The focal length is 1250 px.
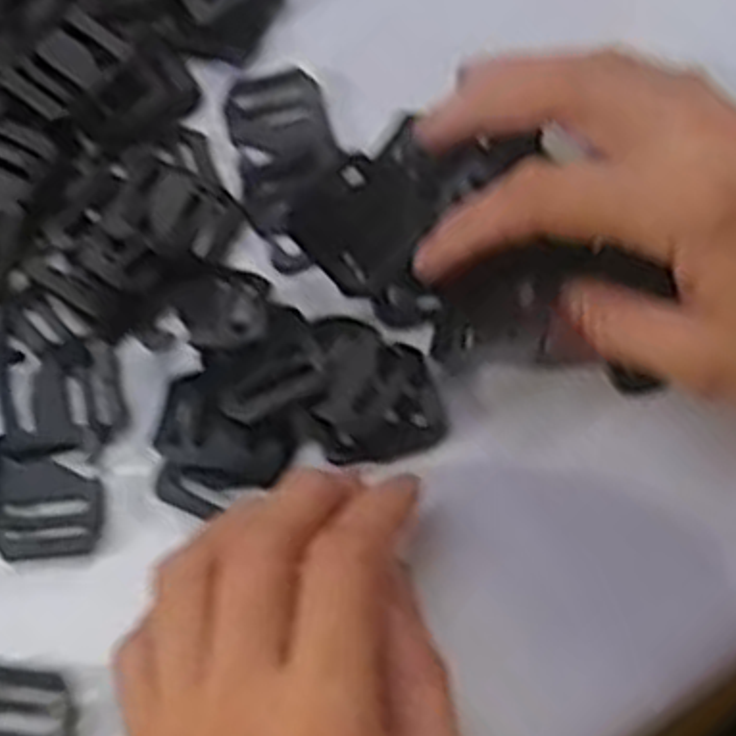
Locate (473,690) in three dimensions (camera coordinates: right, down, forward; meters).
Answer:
(0.026, 0.079, 0.310)

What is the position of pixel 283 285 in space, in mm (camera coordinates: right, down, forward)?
(-24, -23, 351)

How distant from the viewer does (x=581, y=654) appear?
0.317 m

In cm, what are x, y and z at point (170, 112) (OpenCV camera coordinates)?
(-5.9, -7.6, 36.8)

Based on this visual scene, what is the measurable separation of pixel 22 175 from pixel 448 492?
148mm

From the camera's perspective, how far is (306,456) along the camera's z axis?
335 millimetres

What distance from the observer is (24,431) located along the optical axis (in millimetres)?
333

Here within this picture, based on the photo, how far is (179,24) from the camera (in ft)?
1.238

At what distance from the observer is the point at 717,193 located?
29.5 cm

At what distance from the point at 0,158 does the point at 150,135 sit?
0.044 meters

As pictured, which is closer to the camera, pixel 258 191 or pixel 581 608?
pixel 581 608

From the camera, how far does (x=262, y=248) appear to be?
0.356 meters

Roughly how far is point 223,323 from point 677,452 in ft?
0.412

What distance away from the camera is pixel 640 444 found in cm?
33.6

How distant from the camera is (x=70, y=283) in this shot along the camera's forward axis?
342 mm

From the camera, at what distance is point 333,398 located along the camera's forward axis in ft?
1.088

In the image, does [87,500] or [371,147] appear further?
[371,147]

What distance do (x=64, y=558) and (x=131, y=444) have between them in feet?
0.113

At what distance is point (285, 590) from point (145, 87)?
16.8cm

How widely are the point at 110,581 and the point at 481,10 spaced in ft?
0.693
